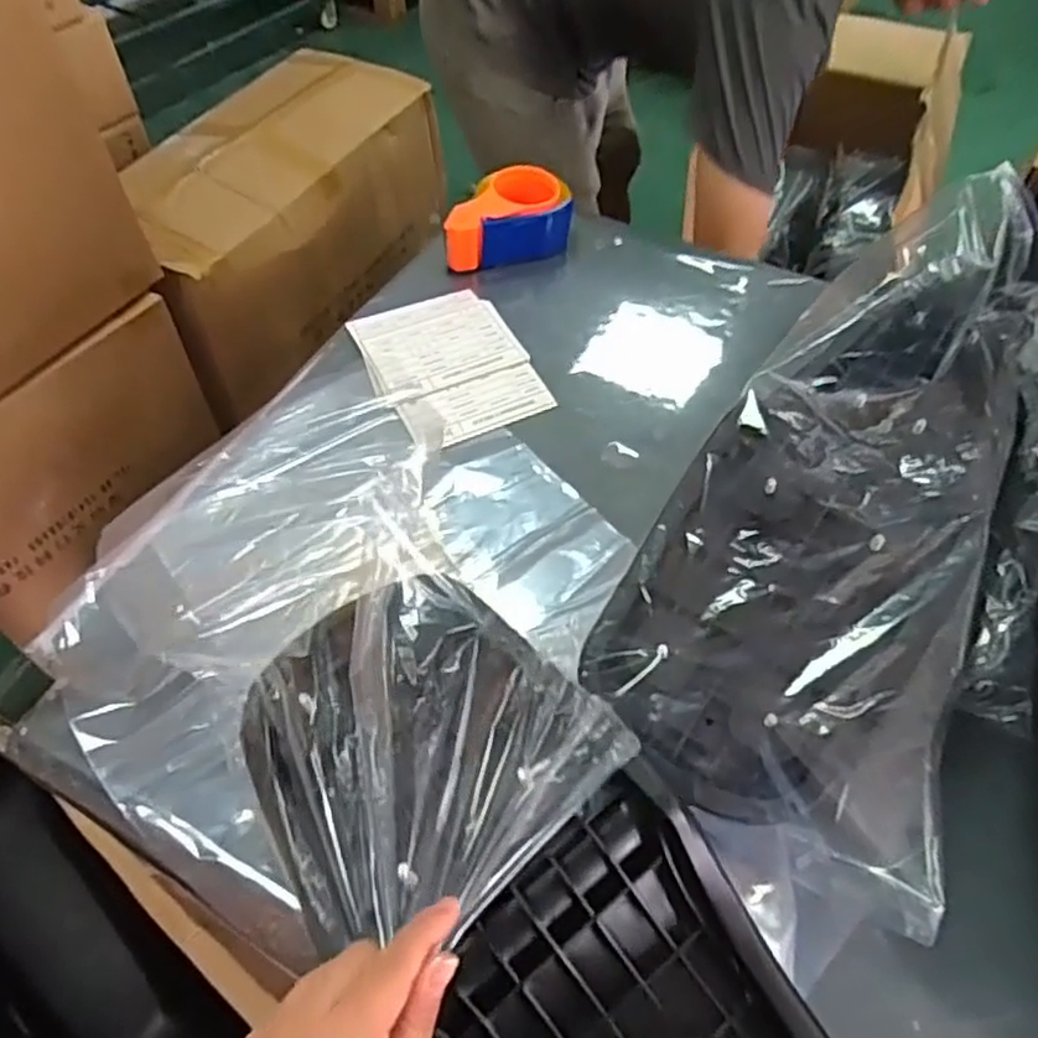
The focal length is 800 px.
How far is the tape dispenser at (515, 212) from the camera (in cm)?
91.8
